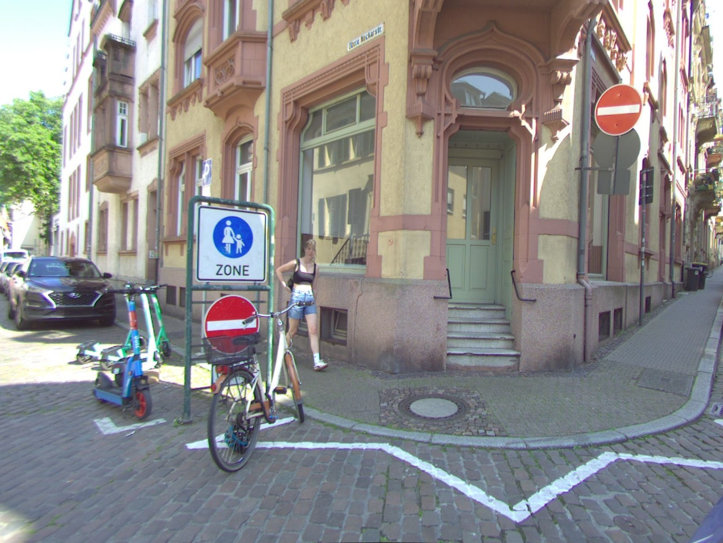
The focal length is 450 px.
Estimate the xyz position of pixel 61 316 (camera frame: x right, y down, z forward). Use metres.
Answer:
(-6.54, 0.94, 10.17)

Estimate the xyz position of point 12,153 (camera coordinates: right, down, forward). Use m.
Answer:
(-31.97, -10.46, 42.83)

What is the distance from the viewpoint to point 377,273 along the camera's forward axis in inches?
245

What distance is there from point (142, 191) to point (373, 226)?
38.4 ft

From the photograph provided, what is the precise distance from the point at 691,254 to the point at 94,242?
27884mm

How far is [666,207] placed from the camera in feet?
42.9

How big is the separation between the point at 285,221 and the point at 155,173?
7928 mm

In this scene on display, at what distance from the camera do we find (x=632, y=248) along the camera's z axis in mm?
9231

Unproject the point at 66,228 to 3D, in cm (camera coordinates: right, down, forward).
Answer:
(-1891, -268, 2983)

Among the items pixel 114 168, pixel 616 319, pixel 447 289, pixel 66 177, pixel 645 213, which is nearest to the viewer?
pixel 447 289

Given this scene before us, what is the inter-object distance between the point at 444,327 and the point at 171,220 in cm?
1004

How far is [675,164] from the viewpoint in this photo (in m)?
14.9

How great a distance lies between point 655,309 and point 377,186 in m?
9.19

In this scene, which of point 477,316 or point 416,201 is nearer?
point 416,201

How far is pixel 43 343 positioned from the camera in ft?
28.8

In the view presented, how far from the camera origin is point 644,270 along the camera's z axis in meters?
10.4

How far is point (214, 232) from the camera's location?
182 inches

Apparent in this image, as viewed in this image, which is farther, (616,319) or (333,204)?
(333,204)

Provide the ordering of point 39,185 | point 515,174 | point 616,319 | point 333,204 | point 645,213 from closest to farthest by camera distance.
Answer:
point 515,174 < point 616,319 < point 333,204 < point 645,213 < point 39,185

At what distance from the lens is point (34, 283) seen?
1015 cm

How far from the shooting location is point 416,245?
5.89 meters

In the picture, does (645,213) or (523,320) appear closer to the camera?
(523,320)

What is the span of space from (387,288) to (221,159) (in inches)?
248
